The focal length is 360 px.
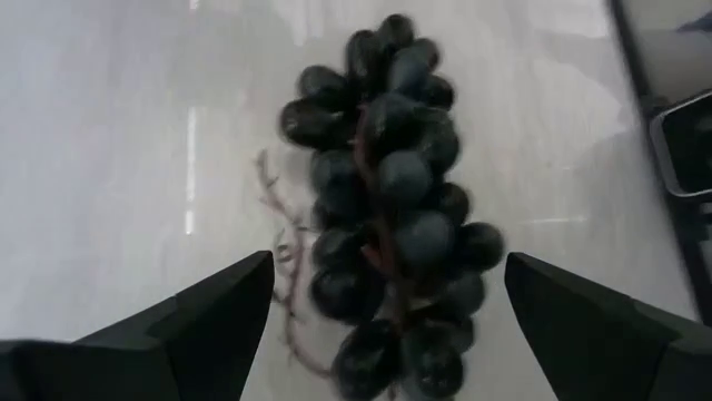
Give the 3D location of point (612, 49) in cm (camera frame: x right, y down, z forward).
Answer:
(14.2, -8.6, 20.0)

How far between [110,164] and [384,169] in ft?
0.351

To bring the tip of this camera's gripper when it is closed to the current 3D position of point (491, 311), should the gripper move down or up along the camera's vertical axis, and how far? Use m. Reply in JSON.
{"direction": "down", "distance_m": 0.027}

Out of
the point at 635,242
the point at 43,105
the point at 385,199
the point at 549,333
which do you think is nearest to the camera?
the point at 549,333

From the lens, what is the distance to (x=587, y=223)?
0.172 meters

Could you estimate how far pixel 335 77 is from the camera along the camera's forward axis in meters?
0.134

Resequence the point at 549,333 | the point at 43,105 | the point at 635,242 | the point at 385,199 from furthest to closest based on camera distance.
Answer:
1. the point at 635,242
2. the point at 43,105
3. the point at 385,199
4. the point at 549,333

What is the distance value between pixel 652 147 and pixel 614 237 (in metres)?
0.058

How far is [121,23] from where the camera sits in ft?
0.494

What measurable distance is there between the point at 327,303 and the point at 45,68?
14.5 cm

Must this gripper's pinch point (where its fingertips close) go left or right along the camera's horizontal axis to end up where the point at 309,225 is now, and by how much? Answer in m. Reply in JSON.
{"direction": "left", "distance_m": 0.030}

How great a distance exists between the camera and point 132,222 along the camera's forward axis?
13.5 centimetres

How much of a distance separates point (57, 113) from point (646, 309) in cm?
19.4

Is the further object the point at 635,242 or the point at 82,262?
the point at 635,242

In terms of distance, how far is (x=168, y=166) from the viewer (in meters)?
0.142

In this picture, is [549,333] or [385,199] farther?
[385,199]

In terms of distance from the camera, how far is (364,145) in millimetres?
117

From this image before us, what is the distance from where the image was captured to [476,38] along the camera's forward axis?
0.604ft

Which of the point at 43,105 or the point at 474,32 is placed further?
the point at 474,32

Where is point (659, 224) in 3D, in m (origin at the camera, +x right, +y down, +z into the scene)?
(0.151, 0.010, 0.179)

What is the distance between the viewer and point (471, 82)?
0.581ft

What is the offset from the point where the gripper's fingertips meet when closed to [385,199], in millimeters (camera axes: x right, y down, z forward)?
(-2, -20, 4)

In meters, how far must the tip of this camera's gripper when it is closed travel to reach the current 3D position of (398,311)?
0.024

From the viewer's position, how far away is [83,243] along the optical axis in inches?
5.13

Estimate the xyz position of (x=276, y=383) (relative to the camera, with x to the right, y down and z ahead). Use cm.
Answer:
(-3.1, 6.6, 13.2)

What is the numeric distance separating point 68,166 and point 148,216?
0.035 meters

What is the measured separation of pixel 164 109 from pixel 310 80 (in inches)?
2.50
